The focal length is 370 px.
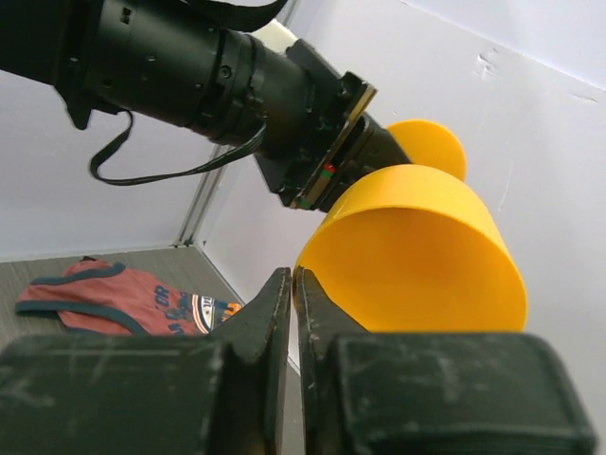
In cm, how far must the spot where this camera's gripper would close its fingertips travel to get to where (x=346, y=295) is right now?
3.2

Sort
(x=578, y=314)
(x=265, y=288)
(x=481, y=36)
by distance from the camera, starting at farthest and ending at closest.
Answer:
(x=481, y=36) → (x=578, y=314) → (x=265, y=288)

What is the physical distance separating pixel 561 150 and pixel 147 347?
1.734ft

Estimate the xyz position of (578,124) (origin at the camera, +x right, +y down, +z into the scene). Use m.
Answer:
(0.324, -0.124, 0.426)

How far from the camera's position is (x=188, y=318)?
0.622m

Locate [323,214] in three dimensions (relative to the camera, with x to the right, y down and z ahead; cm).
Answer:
(4.4, -3.0, 65.0)

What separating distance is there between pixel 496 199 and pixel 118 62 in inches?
18.37

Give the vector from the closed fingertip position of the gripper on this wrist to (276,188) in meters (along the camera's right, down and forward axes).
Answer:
(-0.011, -0.043, 0.068)

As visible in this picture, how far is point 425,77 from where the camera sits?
531 mm

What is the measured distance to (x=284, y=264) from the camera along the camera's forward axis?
0.704 meters

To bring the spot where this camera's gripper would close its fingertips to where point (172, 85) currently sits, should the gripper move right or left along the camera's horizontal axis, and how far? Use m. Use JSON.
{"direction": "left", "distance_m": 0.054}

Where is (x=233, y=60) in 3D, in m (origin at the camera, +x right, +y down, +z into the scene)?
(-0.030, -0.081, 0.174)

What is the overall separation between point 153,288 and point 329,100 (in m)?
0.531

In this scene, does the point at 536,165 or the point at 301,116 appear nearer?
the point at 301,116

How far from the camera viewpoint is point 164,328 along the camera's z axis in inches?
22.04

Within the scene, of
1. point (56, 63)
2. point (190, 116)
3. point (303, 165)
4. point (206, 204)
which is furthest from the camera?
point (206, 204)

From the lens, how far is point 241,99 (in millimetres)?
182

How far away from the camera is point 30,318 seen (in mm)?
503

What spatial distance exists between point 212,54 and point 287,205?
0.088 m

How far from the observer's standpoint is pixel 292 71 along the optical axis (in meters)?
0.196

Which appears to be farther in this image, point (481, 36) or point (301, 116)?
point (481, 36)

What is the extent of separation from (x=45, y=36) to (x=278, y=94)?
9.9cm

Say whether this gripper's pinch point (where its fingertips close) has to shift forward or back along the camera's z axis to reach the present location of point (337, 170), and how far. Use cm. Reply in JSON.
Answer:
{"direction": "forward", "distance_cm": 5.3}

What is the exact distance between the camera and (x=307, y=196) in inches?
8.31

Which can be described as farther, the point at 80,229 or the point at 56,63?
the point at 80,229

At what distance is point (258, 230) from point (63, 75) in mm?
602

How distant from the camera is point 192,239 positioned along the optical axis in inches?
33.88
